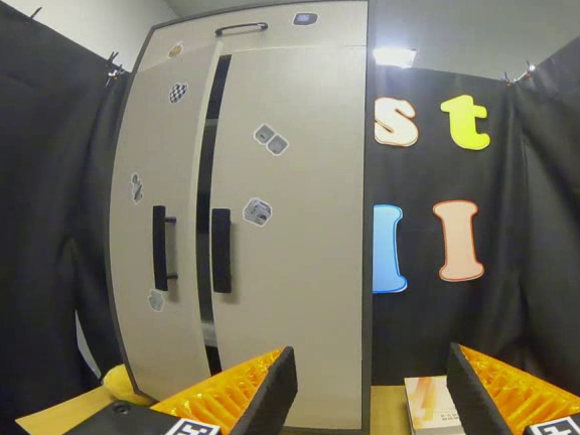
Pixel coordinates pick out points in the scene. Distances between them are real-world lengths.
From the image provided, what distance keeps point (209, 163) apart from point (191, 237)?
141mm

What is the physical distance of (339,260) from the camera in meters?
0.493

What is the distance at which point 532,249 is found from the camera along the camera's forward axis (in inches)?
33.47

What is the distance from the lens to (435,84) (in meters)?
1.111

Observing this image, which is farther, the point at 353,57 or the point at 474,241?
the point at 474,241

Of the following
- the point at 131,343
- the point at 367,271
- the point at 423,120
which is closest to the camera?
the point at 367,271

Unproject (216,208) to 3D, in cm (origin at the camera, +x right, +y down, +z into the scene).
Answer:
(-11.8, -1.5, 50.4)

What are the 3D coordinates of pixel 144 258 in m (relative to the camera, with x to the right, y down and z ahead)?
(-0.277, 0.084, 0.555)

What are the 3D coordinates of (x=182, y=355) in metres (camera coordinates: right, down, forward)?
(-0.213, 0.282, 0.521)

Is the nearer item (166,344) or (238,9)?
(166,344)

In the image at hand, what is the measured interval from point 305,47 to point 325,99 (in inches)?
5.42

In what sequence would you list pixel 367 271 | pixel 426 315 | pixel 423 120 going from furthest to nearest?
pixel 423 120 > pixel 426 315 > pixel 367 271

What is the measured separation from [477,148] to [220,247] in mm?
1023

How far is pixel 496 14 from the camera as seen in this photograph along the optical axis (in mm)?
1338

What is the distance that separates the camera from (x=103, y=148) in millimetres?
1158

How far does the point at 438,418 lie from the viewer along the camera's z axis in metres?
0.513

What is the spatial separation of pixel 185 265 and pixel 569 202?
3.375 feet

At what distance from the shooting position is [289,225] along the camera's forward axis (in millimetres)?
503

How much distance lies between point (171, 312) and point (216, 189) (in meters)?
0.258

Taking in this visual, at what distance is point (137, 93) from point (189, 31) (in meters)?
0.214

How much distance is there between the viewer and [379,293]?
0.943 metres

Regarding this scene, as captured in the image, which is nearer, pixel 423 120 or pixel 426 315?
pixel 426 315

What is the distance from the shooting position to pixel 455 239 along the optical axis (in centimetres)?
96.1
